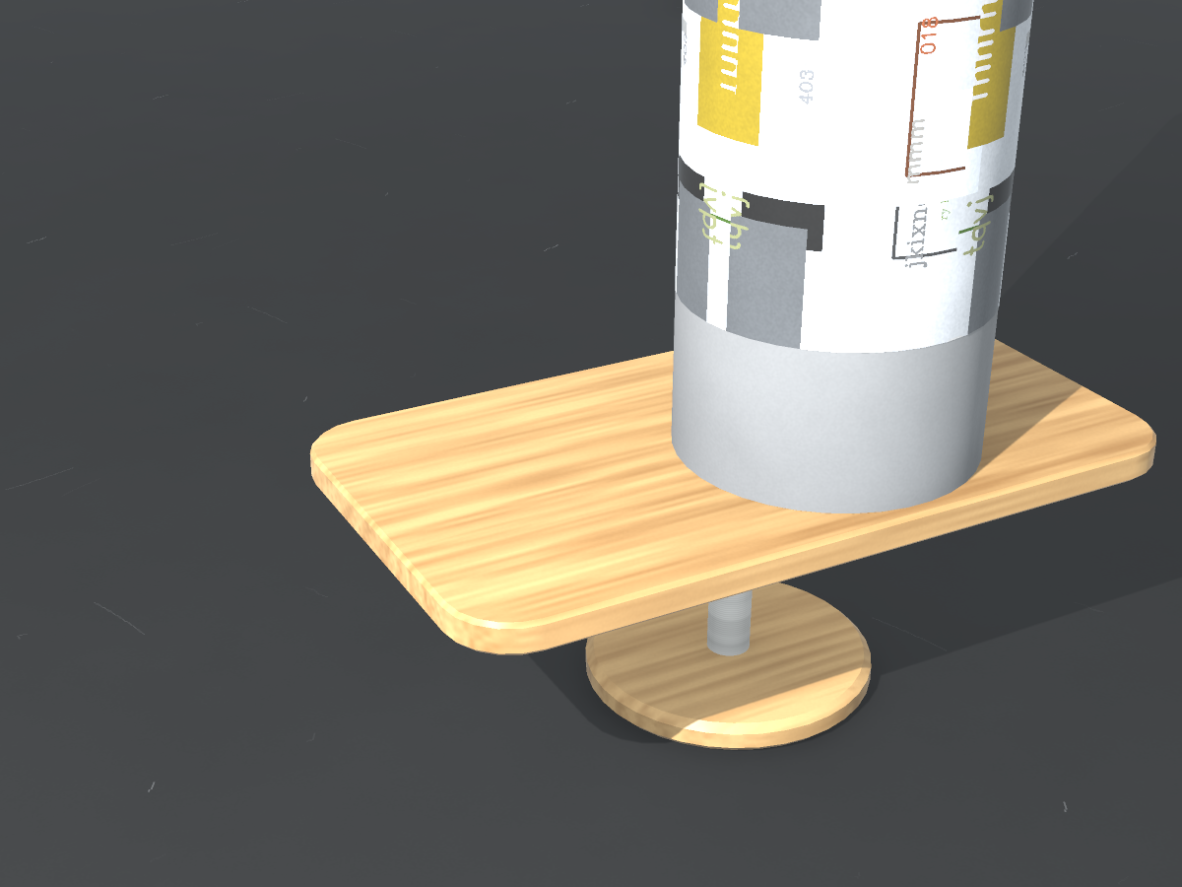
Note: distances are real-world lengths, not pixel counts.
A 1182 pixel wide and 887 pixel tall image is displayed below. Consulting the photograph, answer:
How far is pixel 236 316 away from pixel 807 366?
0.348 metres

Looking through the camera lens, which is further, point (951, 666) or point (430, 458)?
point (951, 666)

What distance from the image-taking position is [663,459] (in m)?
0.439

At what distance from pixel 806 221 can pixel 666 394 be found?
96 millimetres

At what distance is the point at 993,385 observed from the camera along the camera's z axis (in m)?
0.478

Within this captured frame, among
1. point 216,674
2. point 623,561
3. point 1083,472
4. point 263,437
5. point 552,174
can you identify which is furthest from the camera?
point 552,174

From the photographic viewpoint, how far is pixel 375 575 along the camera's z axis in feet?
1.720

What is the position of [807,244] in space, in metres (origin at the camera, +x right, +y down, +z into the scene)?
(0.046, -0.042, 0.388)

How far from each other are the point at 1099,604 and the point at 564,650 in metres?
0.152

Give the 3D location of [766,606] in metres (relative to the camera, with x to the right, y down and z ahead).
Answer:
(0.048, 0.044, 0.495)

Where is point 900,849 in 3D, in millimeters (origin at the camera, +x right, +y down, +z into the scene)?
(71, 93, 416)

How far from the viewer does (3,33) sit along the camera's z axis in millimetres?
1082

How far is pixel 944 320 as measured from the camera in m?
0.400

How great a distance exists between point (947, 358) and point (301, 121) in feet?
1.914

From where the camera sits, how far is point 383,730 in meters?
0.456

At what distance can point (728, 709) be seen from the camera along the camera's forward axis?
45.2 centimetres

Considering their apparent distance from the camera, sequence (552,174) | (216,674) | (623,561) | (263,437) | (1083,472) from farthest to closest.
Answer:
(552,174) → (263,437) → (216,674) → (1083,472) → (623,561)

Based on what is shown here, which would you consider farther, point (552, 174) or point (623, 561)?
point (552, 174)

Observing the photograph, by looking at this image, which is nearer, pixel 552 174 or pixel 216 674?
pixel 216 674

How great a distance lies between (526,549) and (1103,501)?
240 mm

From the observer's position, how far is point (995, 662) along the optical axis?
0.485 metres

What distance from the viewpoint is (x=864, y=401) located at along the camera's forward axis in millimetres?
403

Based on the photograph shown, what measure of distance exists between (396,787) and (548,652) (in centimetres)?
6.8
